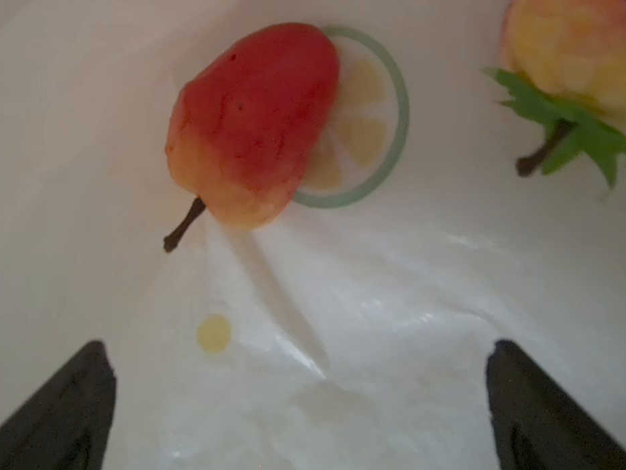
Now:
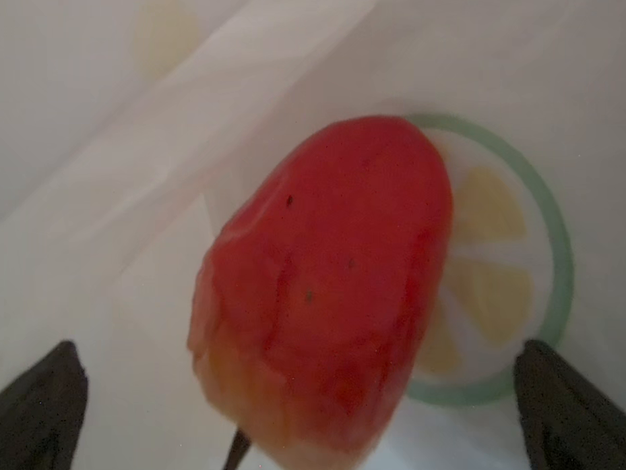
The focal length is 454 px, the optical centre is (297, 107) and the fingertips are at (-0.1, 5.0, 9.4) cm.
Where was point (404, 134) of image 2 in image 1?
[311, 32]
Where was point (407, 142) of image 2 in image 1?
[312, 36]
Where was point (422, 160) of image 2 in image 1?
[320, 44]
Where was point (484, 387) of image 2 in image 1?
[356, 193]
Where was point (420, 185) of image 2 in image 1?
[317, 56]
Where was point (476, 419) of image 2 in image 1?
[350, 213]
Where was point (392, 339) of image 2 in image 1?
[287, 130]
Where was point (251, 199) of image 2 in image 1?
[211, 62]
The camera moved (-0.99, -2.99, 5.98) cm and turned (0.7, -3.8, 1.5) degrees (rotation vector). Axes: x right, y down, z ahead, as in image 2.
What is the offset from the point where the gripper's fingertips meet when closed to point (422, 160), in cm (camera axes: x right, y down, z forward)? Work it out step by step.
Same point in image 1: (320, 44)
Lens distortion: small, but non-square pixels can throw off triangulation
Depth ~ 11.0 cm
Right of the camera = (x - centre x) * depth / focal length = (422 - 297) * 11.0 / 454 = 3.0 cm
Down from the camera = (y - centre y) * depth / focal length = (160 - 107) * 11.0 / 454 = 1.3 cm
From the fingertips = (right, down, depth) - fingertips = (3.0, 1.3, 11.0) - (-0.1, 5.0, 9.4) = (3.1, -3.7, 1.6) cm
If I closed now, would that point be between the fingertips? no
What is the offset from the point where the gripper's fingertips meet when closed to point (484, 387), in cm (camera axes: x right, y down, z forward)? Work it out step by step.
Same point in image 1: (356, 193)
Lens distortion: small
Without the rotation = (356, 193) rotated by (-0.7, 3.8, -1.5) degrees = (389, 198)
Shift in y = 198 - 387 = -189 px
Pixels from centre = 198 - 107 = 91 px
Depth = (focal length * move down - pixels from centre * move ahead) / shift = (454 * (-2.99) - 91 * 5.98) / (-189) = (-1357.46 - 544.18) / (-189) = -1901.64 / (-189) = 10.1 cm
Right of the camera ~ 4.1 cm
Down from the camera ~ 5.8 cm
From the fingertips = (right, down, depth) - fingertips = (4.1, 5.8, 10.1) - (-0.1, 5.0, 9.4) = (4.2, 0.8, 0.7) cm
If I closed now, would that point be between the fingertips? maybe
